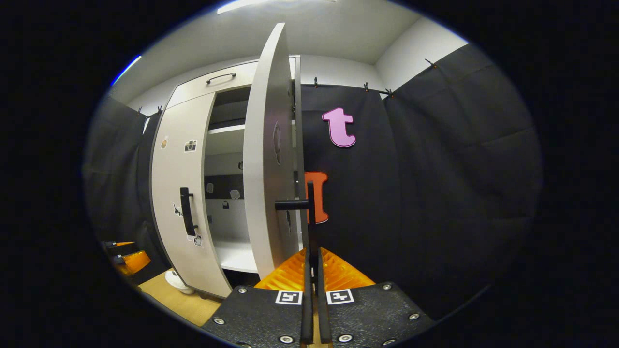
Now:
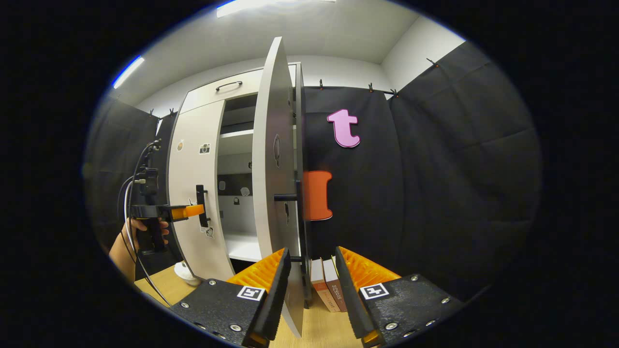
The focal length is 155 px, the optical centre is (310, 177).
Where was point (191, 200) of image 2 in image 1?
[175, 204]
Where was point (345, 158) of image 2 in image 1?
[340, 158]
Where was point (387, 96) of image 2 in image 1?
[382, 96]
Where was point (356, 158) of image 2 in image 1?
[352, 158]
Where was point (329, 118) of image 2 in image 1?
[324, 116]
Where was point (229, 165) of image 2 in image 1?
[216, 165]
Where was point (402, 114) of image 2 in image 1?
[397, 114]
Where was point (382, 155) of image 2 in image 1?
[378, 155]
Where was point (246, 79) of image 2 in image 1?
[240, 71]
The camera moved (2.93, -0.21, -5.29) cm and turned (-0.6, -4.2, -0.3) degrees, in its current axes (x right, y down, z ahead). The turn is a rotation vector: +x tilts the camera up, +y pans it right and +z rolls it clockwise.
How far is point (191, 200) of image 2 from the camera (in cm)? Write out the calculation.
In image 1: (175, 204)
Lens distortion: too large to triangulate
Depth ~ 41.4 cm
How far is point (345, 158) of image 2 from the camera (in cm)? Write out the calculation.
In image 1: (340, 158)
Lens distortion: small
Corrected for the turn = (340, 158) rotated by (0.6, 4.2, 0.3) degrees = (352, 156)
Disparity in x = 352 - 345 = 7 px, too small to triangulate
Depth ~ 91.5 cm
